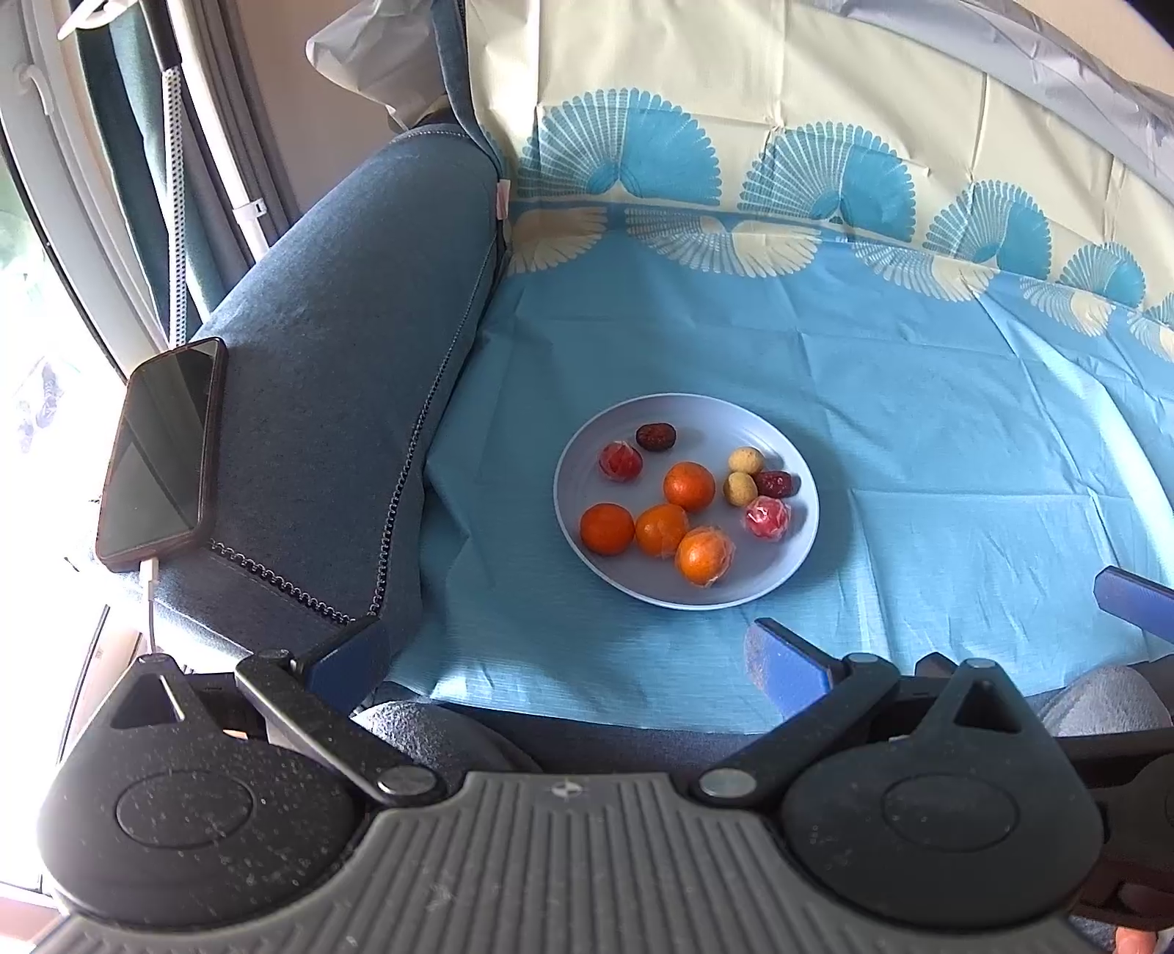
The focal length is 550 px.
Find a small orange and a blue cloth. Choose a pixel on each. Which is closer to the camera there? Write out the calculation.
Small orange: at (662, 525), depth ≈ 35.7 cm
Blue cloth: at (988, 452), depth ≈ 41.6 cm
Comparison: 35.7 < 41.6
Answer: small orange
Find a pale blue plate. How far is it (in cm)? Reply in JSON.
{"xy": [711, 425], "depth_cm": 43.8}
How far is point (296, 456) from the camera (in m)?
0.284
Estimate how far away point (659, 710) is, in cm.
30.8
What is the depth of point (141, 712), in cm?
7.0
